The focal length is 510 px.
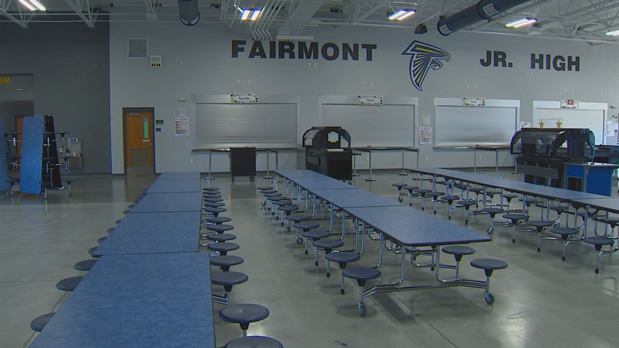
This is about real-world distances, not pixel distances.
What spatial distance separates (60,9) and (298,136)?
22.7 feet

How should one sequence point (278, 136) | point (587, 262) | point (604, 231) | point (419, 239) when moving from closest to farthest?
point (419, 239)
point (587, 262)
point (604, 231)
point (278, 136)

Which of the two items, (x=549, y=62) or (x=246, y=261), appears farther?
(x=549, y=62)

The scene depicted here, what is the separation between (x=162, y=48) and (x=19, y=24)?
349 cm

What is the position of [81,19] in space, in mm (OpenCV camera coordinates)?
(-6171, -4174, 13748)

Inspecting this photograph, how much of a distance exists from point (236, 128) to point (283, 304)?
10487mm

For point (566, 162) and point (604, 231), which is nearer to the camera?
point (604, 231)

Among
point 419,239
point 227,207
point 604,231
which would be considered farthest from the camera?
point 227,207

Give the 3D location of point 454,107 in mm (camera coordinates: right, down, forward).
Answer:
(4356, -1995, 15291)

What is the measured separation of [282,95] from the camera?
1405 centimetres

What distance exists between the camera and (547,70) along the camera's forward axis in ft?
53.0

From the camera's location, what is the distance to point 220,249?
4.15m

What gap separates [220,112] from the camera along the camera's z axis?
13.8 m

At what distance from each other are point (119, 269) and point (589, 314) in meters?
3.13

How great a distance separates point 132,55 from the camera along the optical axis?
1330 cm

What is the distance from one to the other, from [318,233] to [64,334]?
320cm

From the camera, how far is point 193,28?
1357 centimetres

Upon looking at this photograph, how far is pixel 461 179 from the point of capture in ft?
24.9

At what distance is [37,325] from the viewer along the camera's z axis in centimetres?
239

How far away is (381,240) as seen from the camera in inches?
175

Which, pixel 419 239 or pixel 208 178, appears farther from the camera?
pixel 208 178

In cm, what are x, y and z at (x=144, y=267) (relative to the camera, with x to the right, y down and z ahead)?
(-86, 49, 265)

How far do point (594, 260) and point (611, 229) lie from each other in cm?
161
